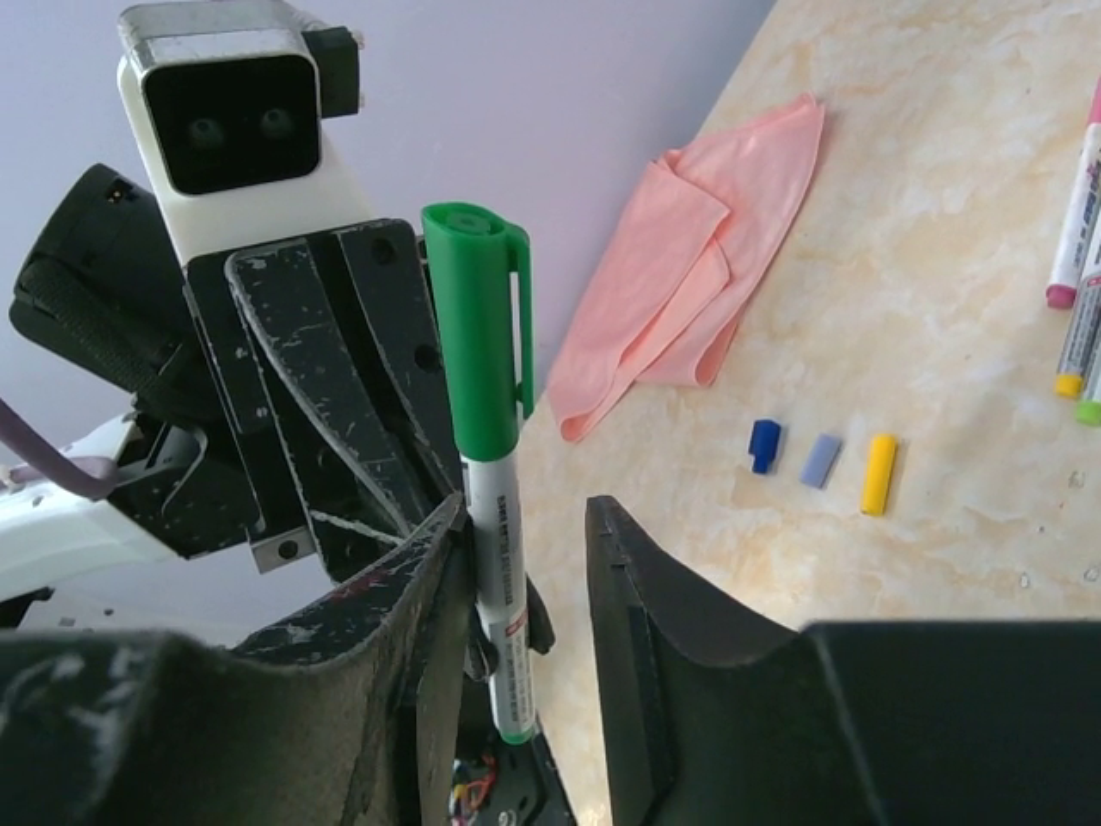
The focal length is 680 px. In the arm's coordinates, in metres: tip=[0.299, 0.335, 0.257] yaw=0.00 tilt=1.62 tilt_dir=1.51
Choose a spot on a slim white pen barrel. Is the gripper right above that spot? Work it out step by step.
Slim white pen barrel: at (491, 480)
Going straight down, the gripper lands at: (1040, 739)
Error right in the image ≈ 0.019 m (as if seen from straight overhead; perspective puts the point's pixel left of the landing spot)
Error up in the image ≈ -0.015 m (as if seen from straight overhead; perspective puts the point's pixel above the landing spot)
Image right, in the arm's axes = (cos(yaw), sin(yaw)) = (cos(0.00), sin(0.00)) = (1.000, 0.000)
Image up, in the arm's axes = (-sin(yaw), cos(yaw)) = (0.000, 1.000)
Move = error right × image right + error up × image up = 0.019 × (1.000, 0.000) + (-0.015) × (0.000, 1.000) = (0.019, -0.015) m
Target = tip + move = (0.299, 0.335) + (0.019, -0.015) = (0.318, 0.320) m
Length of the move = √(0.019² + (-0.015)²) = 0.024 m
Lined up (within 0.02 m)? 0.024 ≥ 0.02, so no
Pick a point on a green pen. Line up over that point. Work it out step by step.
Green pen: at (475, 250)
Going straight down, the gripper lands at: (1040, 739)
Error right in the image ≈ 0.053 m (as if seen from straight overhead; perspective puts the point's pixel left of the landing spot)
Error up in the image ≈ -0.010 m (as if seen from straight overhead; perspective puts the point's pixel above the landing spot)
Image right, in the arm's axes = (cos(yaw), sin(yaw)) = (cos(0.00), sin(0.00)) = (1.000, 0.000)
Image up, in the arm's axes = (-sin(yaw), cos(yaw)) = (0.000, 1.000)
Move = error right × image right + error up × image up = 0.053 × (1.000, 0.000) + (-0.010) × (0.000, 1.000) = (0.053, -0.010) m
Target = tip + move = (0.299, 0.335) + (0.053, -0.010) = (0.352, 0.325) m
Length of the move = √(0.053² + (-0.010)²) = 0.054 m
Already lined up (within 0.02 m)? 0.054 ≥ 0.02, so no
